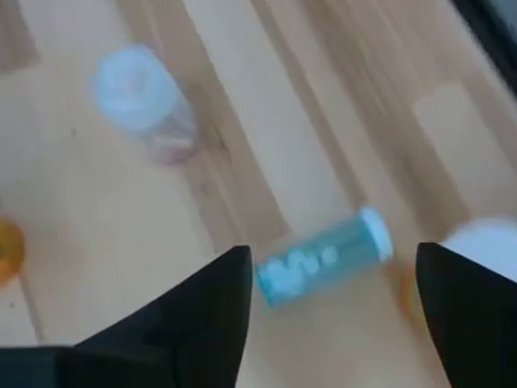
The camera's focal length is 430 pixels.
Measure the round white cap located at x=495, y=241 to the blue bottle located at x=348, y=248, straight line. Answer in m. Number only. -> 0.065
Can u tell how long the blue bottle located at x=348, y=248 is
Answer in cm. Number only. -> 6.3
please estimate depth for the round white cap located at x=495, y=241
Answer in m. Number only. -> 0.146
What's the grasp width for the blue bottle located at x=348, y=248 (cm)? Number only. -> 2.2
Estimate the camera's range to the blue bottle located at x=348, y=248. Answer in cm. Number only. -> 19.3
